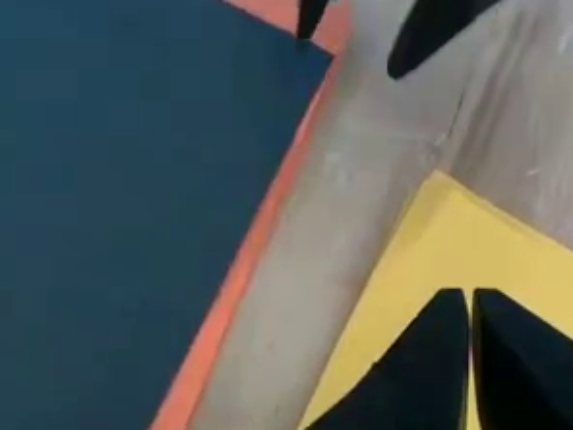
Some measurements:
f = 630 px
Q: How far away does the point at (326,148) sit from the point where this was shot? Round it.
A: 23 centimeters
Q: Report the depth value at the point at (572,277). Round it.
A: 22 centimeters
Q: Depth order question: does the point at (184,411) come after the point at (546,41) going away from the camera?
A: no
Q: What's the camera depth reading for the point at (262,64)? Round it.
A: 24 centimeters
Q: Range to the point at (362,82)? Round it.
A: 24 centimeters
